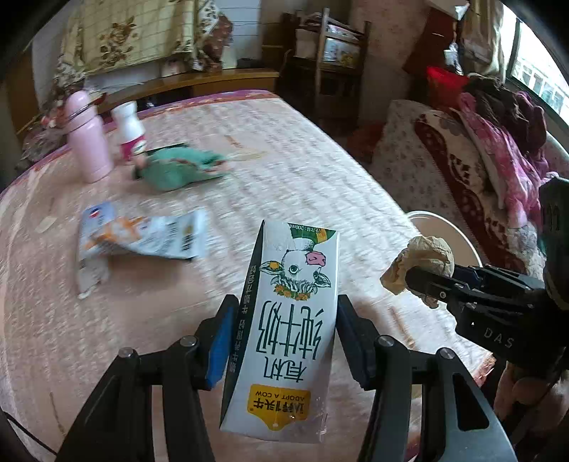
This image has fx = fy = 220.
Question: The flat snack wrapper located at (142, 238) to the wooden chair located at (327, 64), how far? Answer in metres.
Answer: 1.424 m

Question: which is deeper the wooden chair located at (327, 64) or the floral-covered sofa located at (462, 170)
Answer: The wooden chair

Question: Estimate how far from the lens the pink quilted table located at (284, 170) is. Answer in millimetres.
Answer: 304 mm

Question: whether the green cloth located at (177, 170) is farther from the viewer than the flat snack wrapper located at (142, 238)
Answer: Yes

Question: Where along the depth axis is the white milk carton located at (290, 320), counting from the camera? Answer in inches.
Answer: 3.8 in

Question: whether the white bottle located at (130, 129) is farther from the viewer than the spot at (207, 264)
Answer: Yes

